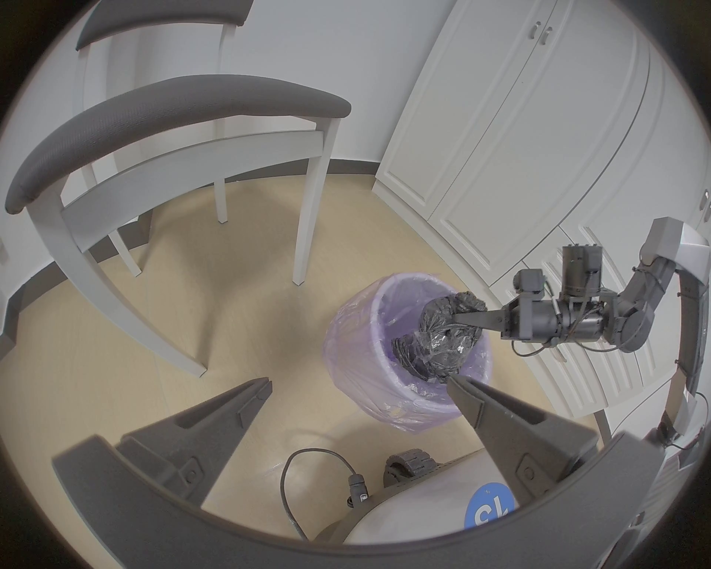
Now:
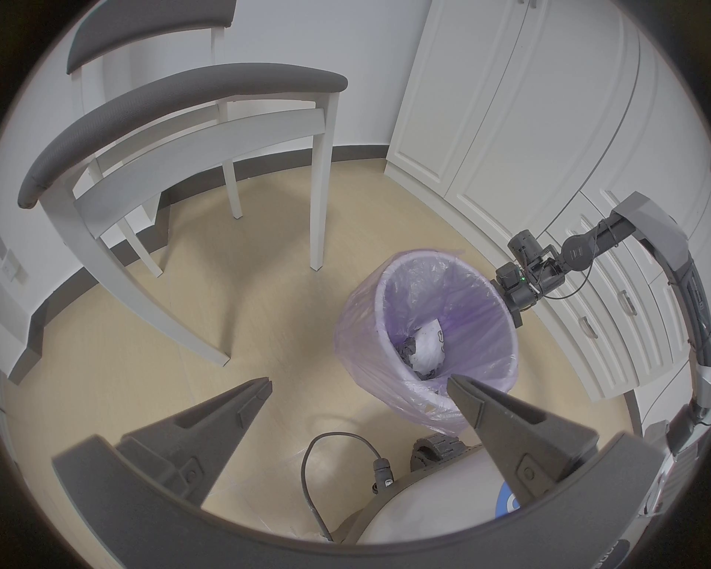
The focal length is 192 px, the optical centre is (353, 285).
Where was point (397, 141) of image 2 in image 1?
[388, 161]
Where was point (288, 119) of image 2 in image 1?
[288, 141]
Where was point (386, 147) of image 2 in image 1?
[376, 164]
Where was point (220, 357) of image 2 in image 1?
[196, 368]
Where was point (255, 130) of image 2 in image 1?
[255, 151]
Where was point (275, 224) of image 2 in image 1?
[260, 233]
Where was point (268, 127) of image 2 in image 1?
[268, 148]
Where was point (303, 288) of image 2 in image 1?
[283, 302]
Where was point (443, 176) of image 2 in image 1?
[428, 200]
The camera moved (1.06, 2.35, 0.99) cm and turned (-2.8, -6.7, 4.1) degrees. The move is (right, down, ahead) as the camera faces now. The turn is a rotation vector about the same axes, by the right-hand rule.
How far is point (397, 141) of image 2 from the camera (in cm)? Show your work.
Same point in image 1: (388, 161)
Lens distortion: too large to triangulate
Depth ≈ 78.6 cm
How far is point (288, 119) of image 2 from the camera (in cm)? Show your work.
Same point in image 1: (288, 141)
Lens distortion: too large to triangulate
Depth ≈ 17.7 cm
